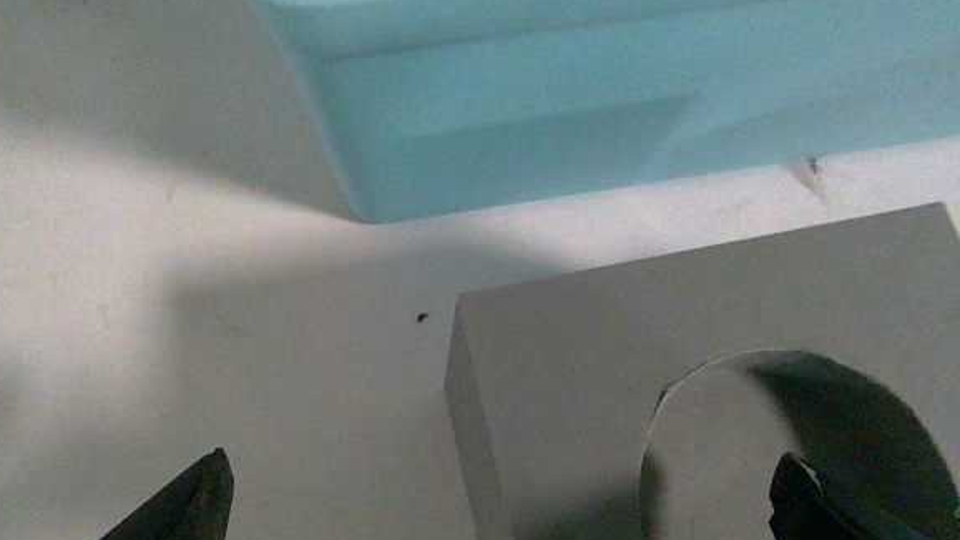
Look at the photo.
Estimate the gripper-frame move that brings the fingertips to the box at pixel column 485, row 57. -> 0.001 metres right, 0.051 metres up, 0.046 metres forward.
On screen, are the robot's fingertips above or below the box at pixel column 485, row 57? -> Below.
